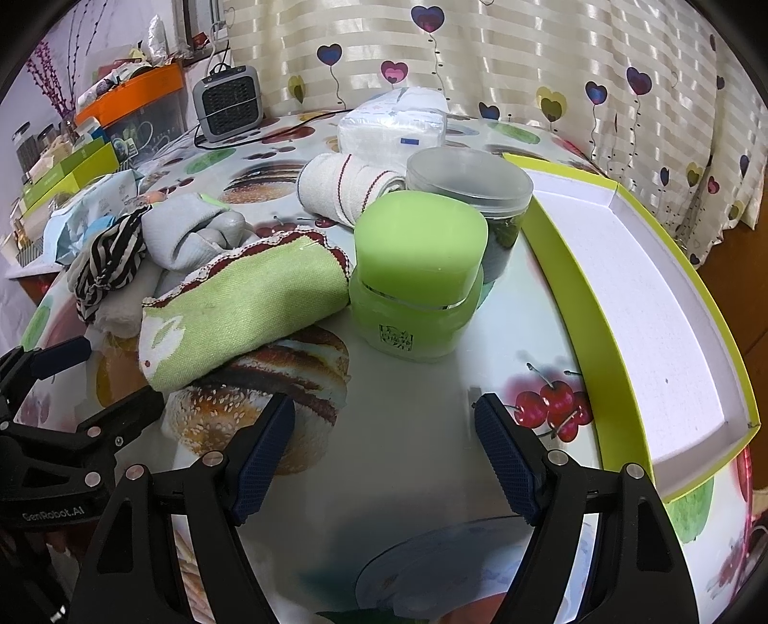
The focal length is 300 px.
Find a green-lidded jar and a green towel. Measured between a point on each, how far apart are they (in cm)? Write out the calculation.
Green-lidded jar: at (420, 246), depth: about 9.3 cm
Green towel: at (262, 291), depth: about 11.8 cm
Offset in the image plane: about 6.4 cm
Depth offset = 11.8 - 9.3 = 2.5 cm
Distance = sqrt(offset in the image plane^2 + depth offset^2) = sqrt(6.4^2 + 2.5^2) = 6.9 cm
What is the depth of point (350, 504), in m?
0.10
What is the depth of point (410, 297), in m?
0.10
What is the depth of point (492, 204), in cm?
11.7
